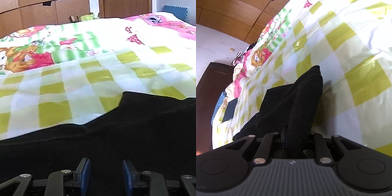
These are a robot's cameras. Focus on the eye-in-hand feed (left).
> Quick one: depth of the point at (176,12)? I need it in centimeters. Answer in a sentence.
The distance between the lens and the point at (176,12) is 228.3cm.
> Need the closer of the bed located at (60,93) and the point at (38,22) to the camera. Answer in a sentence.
For the bed located at (60,93) versus the point at (38,22), closer to the camera is the bed located at (60,93).
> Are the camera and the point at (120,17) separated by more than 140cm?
Yes.
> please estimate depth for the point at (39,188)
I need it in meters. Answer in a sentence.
The camera sees the point at (39,188) at a depth of 0.084m.
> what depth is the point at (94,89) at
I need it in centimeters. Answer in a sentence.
From the lens, the point at (94,89) is about 37.0cm away.
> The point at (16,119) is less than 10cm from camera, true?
No.
